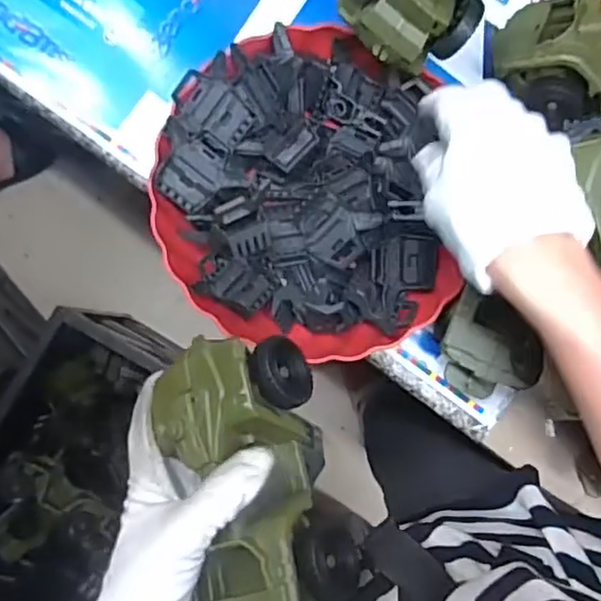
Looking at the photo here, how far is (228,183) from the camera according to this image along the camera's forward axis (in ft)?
1.66

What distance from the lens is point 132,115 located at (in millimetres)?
560

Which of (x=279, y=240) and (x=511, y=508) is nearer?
(x=511, y=508)

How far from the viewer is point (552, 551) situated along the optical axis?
0.39 meters

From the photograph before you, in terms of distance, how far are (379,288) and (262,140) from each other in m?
0.15

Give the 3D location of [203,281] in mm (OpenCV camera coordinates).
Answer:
(-70, -12, 498)

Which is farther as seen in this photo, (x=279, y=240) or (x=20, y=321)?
(x=20, y=321)

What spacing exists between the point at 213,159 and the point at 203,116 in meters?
0.03

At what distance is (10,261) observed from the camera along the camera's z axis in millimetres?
1266

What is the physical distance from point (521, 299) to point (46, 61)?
430 mm

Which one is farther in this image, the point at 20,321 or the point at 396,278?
the point at 20,321

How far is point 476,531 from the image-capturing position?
16.33 inches

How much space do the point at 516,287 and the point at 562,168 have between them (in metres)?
0.08

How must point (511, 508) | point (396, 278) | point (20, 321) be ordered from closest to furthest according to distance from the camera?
point (511, 508)
point (396, 278)
point (20, 321)

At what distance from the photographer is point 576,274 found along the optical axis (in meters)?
0.34

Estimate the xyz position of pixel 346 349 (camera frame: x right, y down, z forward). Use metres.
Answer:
(0.037, 0.039, 0.496)

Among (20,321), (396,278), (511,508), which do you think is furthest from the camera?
(20,321)

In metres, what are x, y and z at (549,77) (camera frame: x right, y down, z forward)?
(0.186, -0.162, 0.488)

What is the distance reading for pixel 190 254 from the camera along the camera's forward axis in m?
0.51

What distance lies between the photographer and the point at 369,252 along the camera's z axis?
50.1cm

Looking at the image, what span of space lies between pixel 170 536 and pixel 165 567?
1.6cm

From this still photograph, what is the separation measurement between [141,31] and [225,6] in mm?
70

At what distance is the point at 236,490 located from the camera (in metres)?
0.34
